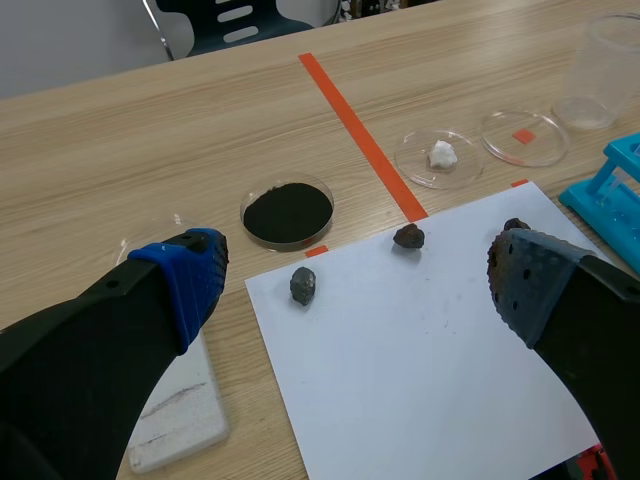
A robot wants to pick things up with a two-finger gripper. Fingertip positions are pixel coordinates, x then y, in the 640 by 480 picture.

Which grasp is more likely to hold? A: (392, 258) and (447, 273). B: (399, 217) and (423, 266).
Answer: B

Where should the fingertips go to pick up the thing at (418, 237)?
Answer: [[383, 234], [435, 246]]

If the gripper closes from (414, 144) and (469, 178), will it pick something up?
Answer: Yes

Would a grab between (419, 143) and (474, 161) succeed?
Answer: Yes

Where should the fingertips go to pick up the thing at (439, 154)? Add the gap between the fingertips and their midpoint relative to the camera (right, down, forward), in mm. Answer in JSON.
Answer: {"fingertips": [[425, 139], [455, 179]], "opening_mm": 64, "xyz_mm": [121, -92, 408]}

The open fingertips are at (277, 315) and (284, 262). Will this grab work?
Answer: No

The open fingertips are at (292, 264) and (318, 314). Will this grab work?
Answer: Yes

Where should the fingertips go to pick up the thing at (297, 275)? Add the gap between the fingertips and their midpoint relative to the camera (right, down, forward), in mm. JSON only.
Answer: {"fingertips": [[281, 281], [327, 295]], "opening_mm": 41, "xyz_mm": [-16, 34, 322]}

